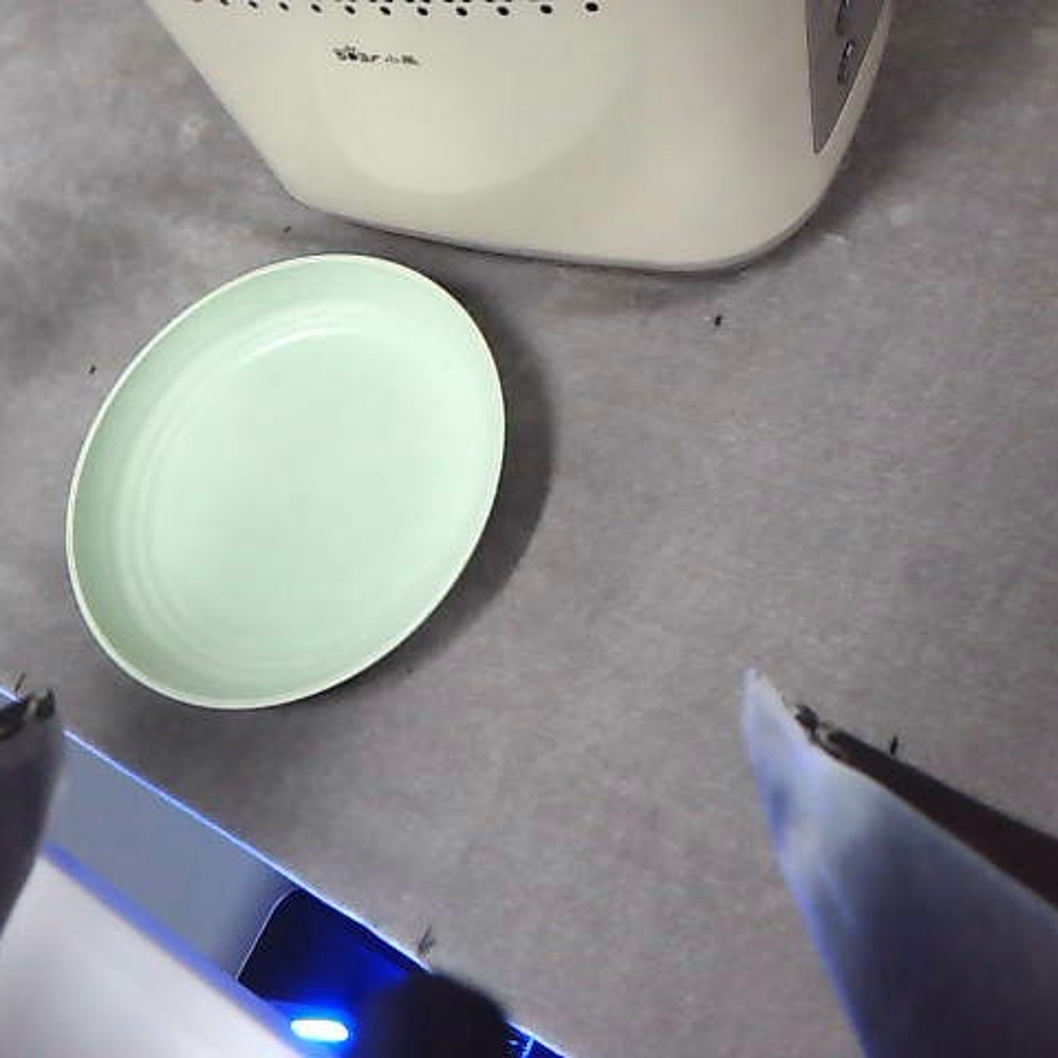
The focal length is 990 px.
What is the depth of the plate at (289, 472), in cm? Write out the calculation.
Actual span: about 19.9 cm
Opposite edges: (138, 679), (436, 282)
Span in pixels = sqrt((436 - 138)^2 + (679 - 282)^2) = 496 px
Distance from the camera = focal length * actual span / span in pixels = 990 * 19.9 / 496 = 39.7 cm
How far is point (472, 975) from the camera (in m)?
0.328
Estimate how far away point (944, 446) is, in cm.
33.1
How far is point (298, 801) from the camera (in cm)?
37.2
